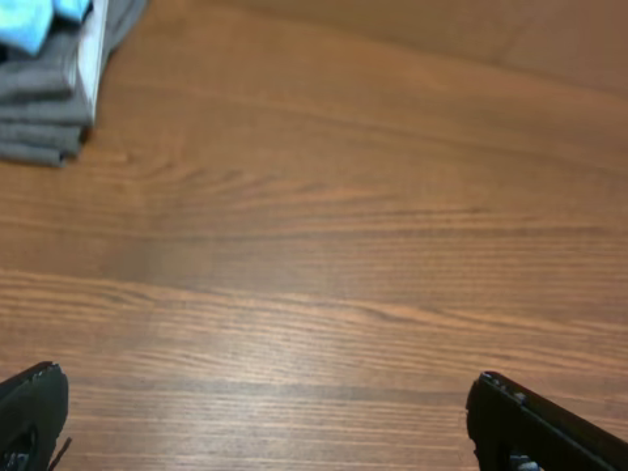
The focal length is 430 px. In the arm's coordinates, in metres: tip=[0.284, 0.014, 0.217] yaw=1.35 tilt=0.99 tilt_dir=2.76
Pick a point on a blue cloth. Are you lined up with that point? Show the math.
Blue cloth: at (12, 21)
Where the gripper would land if lowered vertically: (188, 445)
Offset right in the image: about -0.160 m
Offset up in the image: about 0.260 m
Image right, in the arm's axes = (cos(yaw), sin(yaw)) = (cos(1.35), sin(1.35)) = (0.219, 0.976)
Image up, in the arm's axes = (-sin(yaw), cos(yaw)) = (-0.976, 0.219)
Move = offset right * image right + offset up * image up = -0.160 * (0.219, 0.976) + 0.260 * (-0.976, 0.219) = (-0.289, -0.099) m
Goal = tip + move = (0.284, 0.014) + (-0.289, -0.099) = (-0.005, -0.085) m
Distance to move = sqrt((-0.289)^2 + (-0.099)^2) = 0.305 m
Lined up (within 0.02 m)? 0.305 >= 0.02, so no
